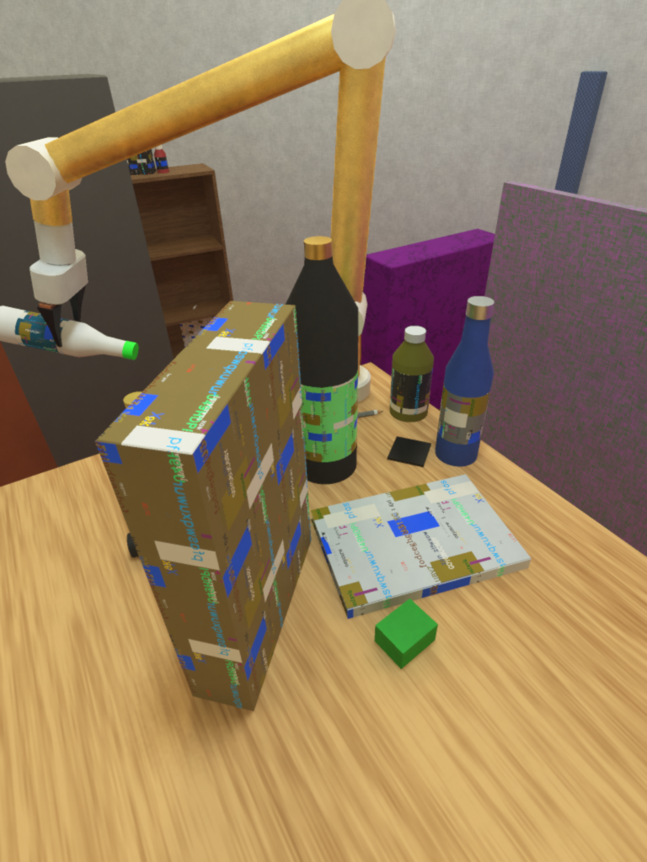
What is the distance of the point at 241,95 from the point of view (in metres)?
0.61

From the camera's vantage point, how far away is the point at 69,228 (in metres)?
0.76

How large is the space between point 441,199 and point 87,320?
1892 millimetres

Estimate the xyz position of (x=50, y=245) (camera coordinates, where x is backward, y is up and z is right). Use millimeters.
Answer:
(-757, 277, -408)

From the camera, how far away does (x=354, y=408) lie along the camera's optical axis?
0.64 metres

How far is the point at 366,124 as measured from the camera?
0.61 m

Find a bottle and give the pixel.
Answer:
[411, 377]

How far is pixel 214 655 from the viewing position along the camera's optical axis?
0.41m

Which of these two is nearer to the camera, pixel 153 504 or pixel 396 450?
pixel 153 504

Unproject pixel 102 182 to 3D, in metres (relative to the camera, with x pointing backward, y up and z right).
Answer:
(-1.434, 0.704, -0.625)

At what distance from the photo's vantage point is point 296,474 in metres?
0.50

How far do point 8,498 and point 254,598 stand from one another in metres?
0.46

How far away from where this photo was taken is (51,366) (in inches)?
63.64

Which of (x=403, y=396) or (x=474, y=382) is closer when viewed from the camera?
(x=474, y=382)

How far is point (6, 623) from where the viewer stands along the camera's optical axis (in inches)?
21.00

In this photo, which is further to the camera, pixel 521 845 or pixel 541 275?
pixel 541 275

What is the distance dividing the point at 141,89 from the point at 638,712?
3464mm

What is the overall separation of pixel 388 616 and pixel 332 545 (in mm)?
114
